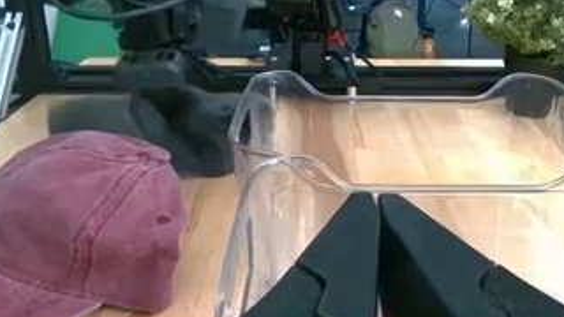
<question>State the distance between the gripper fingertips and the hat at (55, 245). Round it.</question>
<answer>I'd put it at 0.31 metres.</answer>
